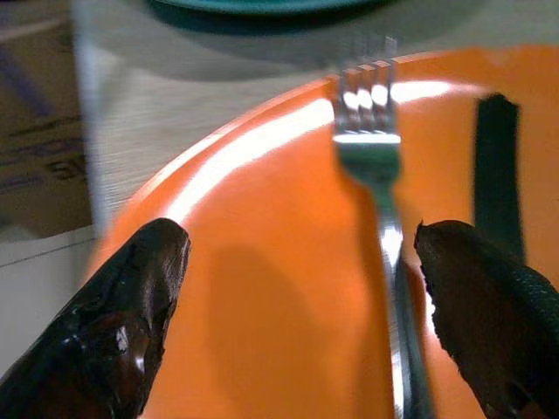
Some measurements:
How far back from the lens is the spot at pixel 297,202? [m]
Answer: 0.128
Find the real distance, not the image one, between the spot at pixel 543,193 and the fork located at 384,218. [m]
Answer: 0.056
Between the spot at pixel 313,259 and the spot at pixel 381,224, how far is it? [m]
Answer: 0.026
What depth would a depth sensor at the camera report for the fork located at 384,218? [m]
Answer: 0.120
